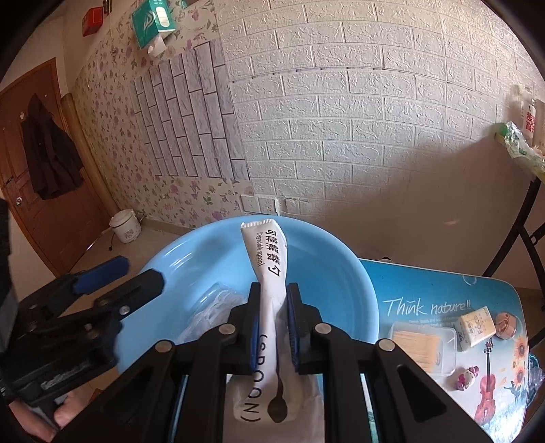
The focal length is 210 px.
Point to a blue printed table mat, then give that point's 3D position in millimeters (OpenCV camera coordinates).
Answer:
(443, 307), at (240, 103, 208)

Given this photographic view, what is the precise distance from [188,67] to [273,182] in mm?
591

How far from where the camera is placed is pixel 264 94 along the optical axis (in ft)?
1.845

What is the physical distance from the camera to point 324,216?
799mm

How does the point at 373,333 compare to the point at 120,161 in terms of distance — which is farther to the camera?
the point at 120,161

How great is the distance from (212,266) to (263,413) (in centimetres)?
22.8

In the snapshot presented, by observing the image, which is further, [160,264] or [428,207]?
[428,207]

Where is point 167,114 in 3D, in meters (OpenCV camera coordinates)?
(-0.478, -0.543, 0.741)

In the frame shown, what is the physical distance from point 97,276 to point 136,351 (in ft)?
0.271

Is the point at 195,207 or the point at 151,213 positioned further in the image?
the point at 151,213

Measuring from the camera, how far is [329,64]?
0.425m

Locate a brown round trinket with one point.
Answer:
(506, 325)

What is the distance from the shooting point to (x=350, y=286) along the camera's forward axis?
177 millimetres

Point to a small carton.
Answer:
(477, 327)

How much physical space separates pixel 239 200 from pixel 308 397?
2.972ft

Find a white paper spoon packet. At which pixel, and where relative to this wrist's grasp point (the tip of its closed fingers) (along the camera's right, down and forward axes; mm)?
[269, 269], offset (-3, -16, -11)

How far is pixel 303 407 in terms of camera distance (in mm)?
65

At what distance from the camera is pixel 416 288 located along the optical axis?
0.244 m

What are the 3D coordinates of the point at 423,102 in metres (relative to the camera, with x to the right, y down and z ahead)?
(0.416, -0.366, 0.377)

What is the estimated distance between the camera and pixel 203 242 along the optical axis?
0.261m

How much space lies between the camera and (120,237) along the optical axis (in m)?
1.359
